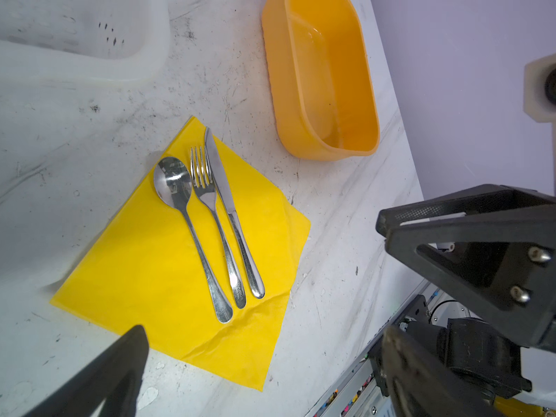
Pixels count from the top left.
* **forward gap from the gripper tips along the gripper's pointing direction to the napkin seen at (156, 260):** 11.0 centimeters.
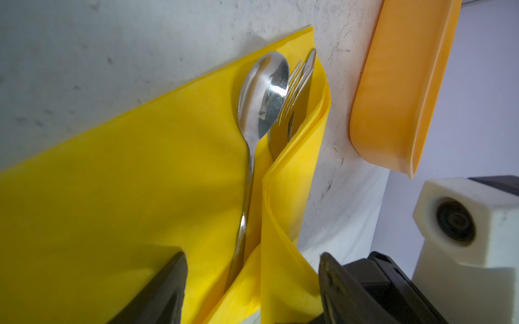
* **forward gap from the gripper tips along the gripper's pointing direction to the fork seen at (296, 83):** 7.7 centimeters.
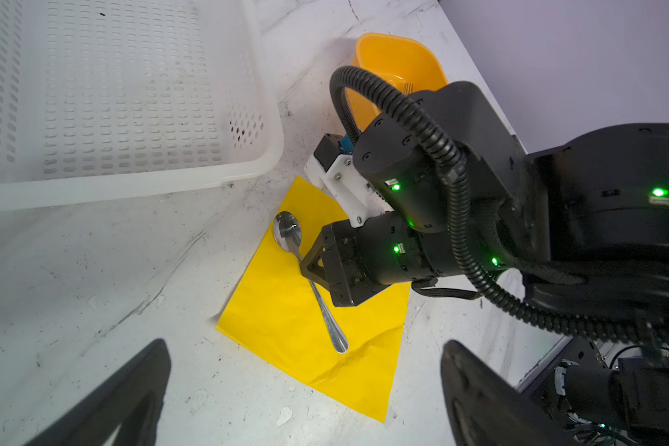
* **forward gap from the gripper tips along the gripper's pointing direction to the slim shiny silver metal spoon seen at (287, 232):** 21.0 centimeters.
